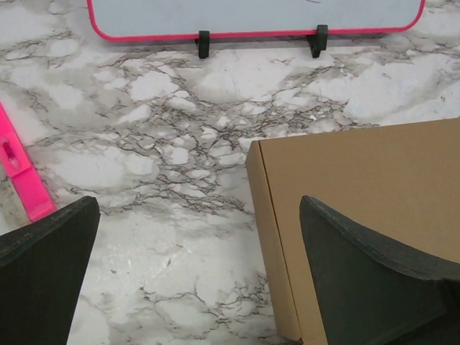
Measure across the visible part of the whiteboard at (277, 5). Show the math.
True size ≈ 41.6 cm
Edge pixels: (88, 5), (422, 5)
Size in pixels = 422 − 88 = 334 px
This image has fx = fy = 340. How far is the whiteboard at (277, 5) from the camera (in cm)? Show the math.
Distance from the camera = focal length × true size / size in pixels = 340 × 41.6 / 334 = 42.3 cm
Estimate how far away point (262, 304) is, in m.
0.34
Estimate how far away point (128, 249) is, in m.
0.35
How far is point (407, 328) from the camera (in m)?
0.07
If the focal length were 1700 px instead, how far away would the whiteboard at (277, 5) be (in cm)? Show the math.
Distance from the camera = focal length × true size / size in pixels = 1700 × 41.6 / 334 = 211.7 cm
